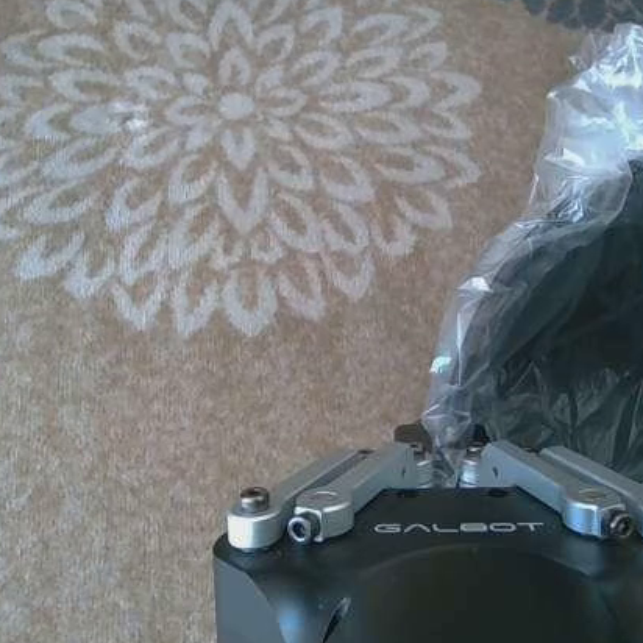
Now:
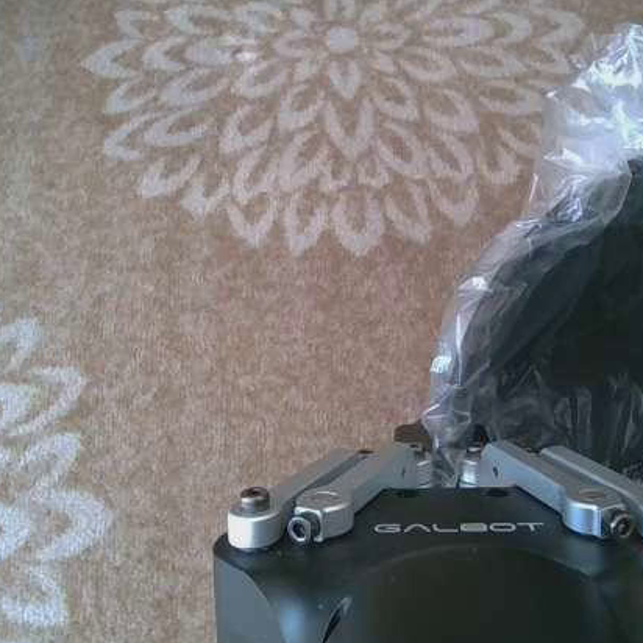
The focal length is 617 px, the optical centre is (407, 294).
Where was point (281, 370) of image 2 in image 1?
[167, 462]
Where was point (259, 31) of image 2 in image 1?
[150, 98]
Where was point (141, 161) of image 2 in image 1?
[20, 240]
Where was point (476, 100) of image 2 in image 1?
[373, 168]
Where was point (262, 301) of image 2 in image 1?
[148, 389]
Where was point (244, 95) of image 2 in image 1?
[132, 167]
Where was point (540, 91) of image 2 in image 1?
[437, 157]
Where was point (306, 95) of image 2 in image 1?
[198, 166]
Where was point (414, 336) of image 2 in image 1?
[306, 419]
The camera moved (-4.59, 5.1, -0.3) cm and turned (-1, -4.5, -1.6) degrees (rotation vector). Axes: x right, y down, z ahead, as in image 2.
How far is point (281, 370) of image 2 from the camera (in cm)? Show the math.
Same point in image 1: (167, 462)
Lens distortion: small
With the camera's turn undone = (167, 462) rotated by (1, 4.5, 1.6) degrees = (218, 440)
Shift in y = 440 − 370 = 70 px
Pixels from centre = 440 − 294 = 146 px
Depth = (focal length × move down − pixels from centre × move ahead) / shift = (617 × 5.1 − 146 × (-0.3)) / 70 = (3146.7 − (-43.8)) / 70 = 3190.5 / 70 = 45.6 cm
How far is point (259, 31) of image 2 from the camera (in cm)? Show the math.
Same point in image 1: (150, 98)
Lens distortion: small
With the camera's turn undone = (150, 98) rotated by (1, 4.5, 1.6) degrees = (209, 86)
Shift in y = 86 − 31 = 55 px
Pixels from centre = 86 − 294 = -208 px
Depth = (focal length × move down − pixels from centre × move ahead) / shift = (617 × 5.1 − (-208) × (-0.3)) / 55 = (3146.7 − 62.4) / 55 = 3084.3 / 55 = 56.1 cm
